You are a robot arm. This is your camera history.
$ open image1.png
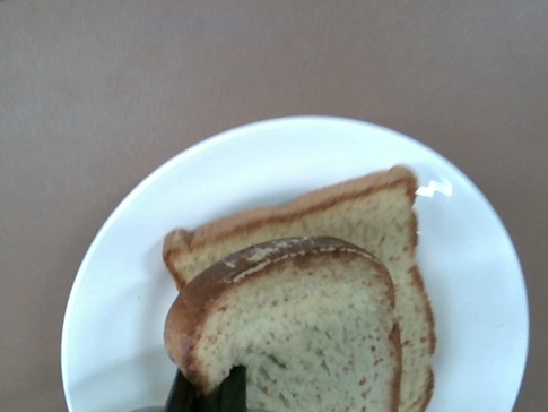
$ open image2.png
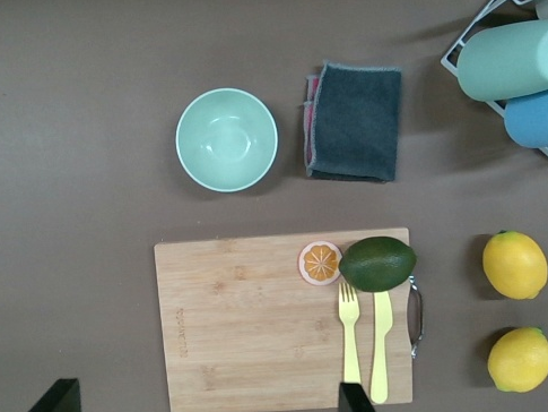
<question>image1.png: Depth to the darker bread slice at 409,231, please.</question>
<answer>The depth is 21.3 cm.</answer>
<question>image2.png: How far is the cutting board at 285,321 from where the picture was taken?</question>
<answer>It's about 57.2 cm away.</answer>
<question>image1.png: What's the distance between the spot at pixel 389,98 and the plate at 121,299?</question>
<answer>Straight line: 16.8 cm.</answer>
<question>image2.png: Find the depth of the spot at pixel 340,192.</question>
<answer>It's roughly 57.9 cm from the lens.</answer>
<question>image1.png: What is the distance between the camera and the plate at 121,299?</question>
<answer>About 18.5 cm from the camera.</answer>
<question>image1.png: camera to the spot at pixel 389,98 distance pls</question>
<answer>That's 23.8 cm.</answer>
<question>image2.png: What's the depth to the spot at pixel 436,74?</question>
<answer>Roughly 57.6 cm from the viewpoint.</answer>
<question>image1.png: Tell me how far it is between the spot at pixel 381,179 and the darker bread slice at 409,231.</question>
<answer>I'd say 2.9 cm.</answer>
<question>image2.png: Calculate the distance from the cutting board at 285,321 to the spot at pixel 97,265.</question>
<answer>Straight line: 26.4 cm.</answer>
